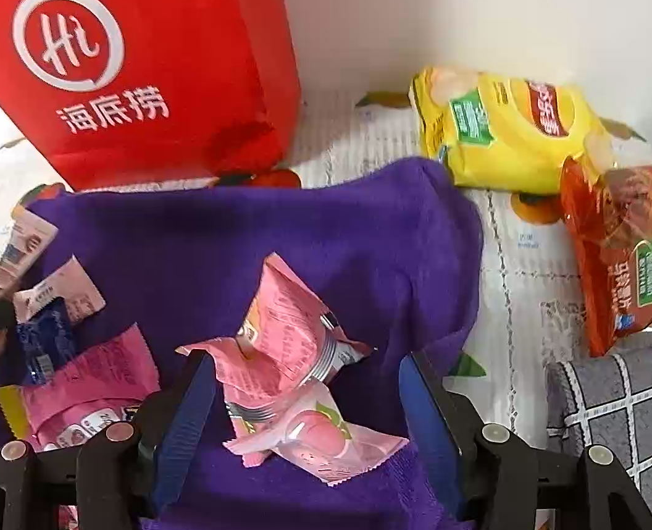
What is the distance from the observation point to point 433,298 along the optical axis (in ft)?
0.654

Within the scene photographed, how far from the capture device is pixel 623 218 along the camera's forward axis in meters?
0.185

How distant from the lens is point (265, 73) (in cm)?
21.5

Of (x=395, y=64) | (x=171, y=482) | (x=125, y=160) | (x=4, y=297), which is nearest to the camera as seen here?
(x=171, y=482)

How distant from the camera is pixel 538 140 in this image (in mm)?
236

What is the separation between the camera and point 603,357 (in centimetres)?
18.1

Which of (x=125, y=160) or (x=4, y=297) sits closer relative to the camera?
(x=4, y=297)

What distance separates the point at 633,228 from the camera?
18.2cm

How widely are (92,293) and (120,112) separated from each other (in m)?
0.132

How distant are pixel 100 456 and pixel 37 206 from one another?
297mm

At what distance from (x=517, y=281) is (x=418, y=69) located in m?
0.207

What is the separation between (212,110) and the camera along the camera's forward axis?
0.225 metres

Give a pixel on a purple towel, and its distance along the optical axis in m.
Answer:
(189, 242), 0.255 m

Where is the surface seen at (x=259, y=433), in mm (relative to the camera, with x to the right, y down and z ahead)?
(-27, 71, 148)

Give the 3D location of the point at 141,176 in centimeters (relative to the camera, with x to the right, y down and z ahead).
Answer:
(-15.5, -7.5, 28.8)

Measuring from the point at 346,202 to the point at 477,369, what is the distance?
12.9 cm

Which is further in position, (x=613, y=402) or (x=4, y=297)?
(x=4, y=297)

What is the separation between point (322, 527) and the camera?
165 mm
